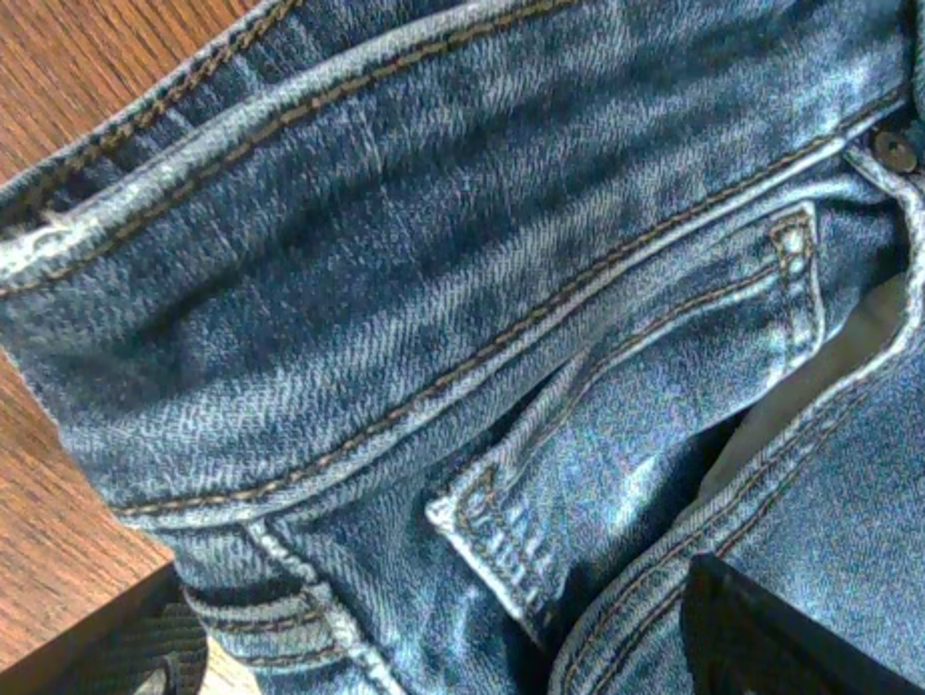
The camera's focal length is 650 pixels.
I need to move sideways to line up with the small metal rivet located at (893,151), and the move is 7 cm to the right.
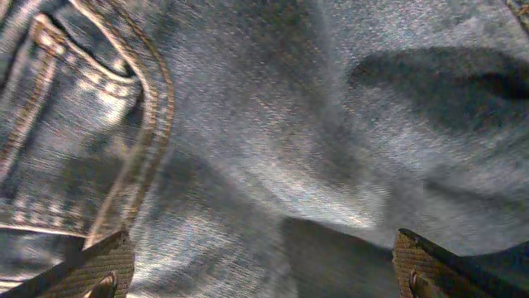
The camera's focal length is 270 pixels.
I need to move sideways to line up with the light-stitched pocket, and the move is 9 cm to the left.
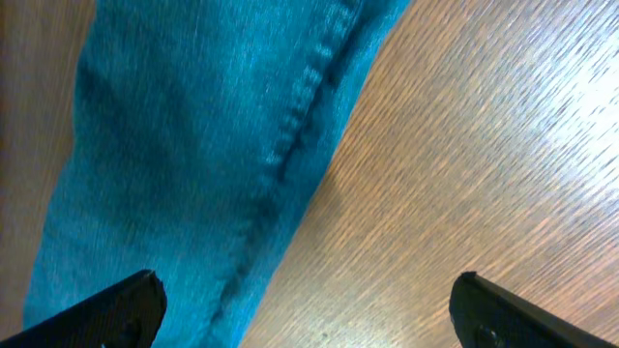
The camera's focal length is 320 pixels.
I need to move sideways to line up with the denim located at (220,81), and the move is 4 cm to the left.
